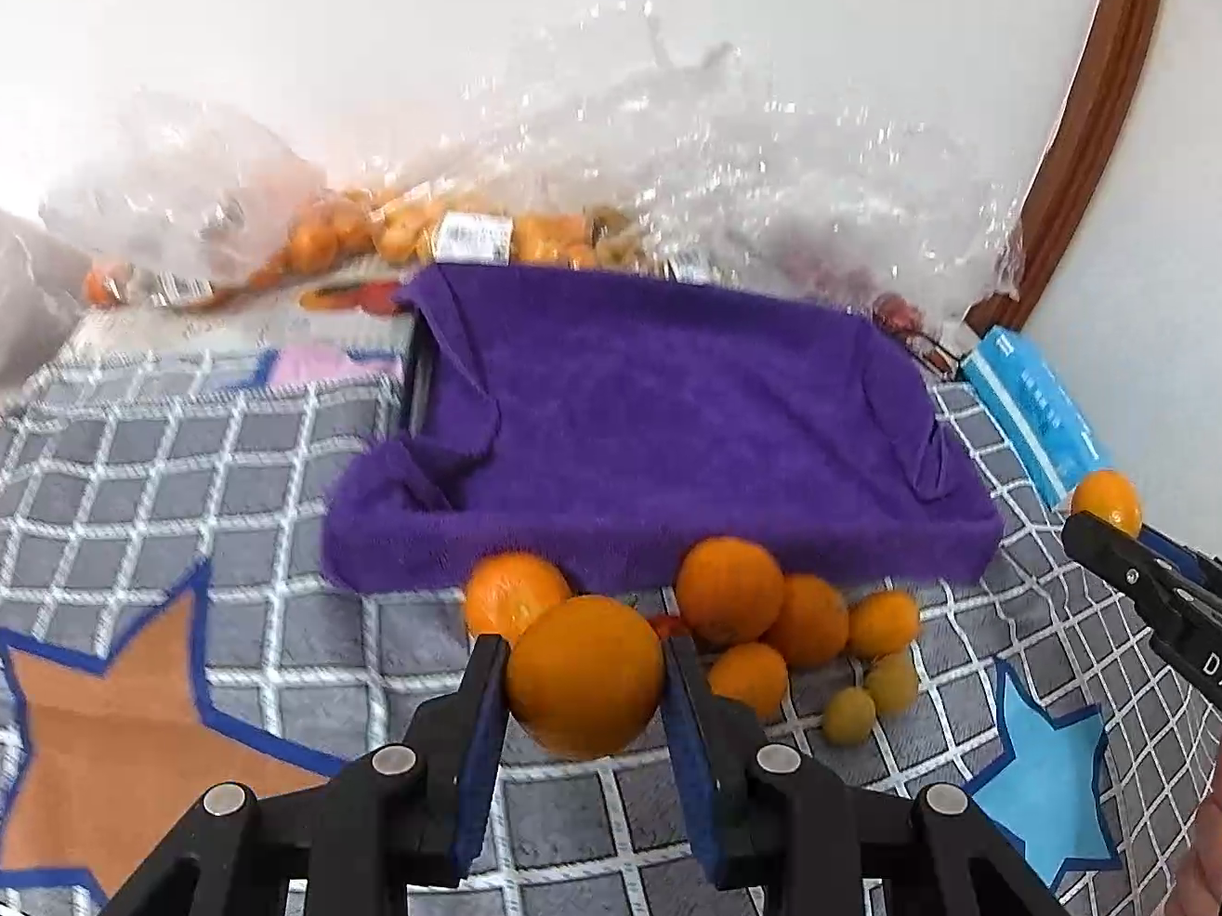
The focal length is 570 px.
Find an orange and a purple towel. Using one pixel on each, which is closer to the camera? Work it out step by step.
Orange: at (584, 676), depth ≈ 9.9 cm
Purple towel: at (611, 421), depth ≈ 30.5 cm
Depths: 9.9 < 30.5
Closer to the camera: orange
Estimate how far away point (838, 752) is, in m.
0.212
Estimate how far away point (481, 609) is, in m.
0.201
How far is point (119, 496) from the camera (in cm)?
21.9
